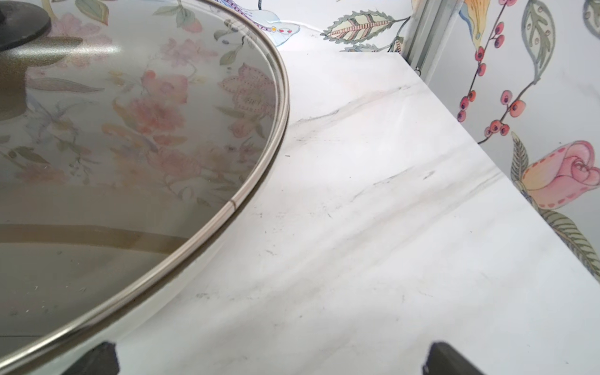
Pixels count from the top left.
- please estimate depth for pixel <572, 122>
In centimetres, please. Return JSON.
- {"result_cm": 30.7}
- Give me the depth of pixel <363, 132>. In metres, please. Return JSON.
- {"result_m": 0.318}
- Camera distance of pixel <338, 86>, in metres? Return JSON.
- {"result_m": 0.375}
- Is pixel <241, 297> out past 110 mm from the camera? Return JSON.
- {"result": true}
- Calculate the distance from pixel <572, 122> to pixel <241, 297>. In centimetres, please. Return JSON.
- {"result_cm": 32.2}
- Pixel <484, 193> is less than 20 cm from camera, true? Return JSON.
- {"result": false}
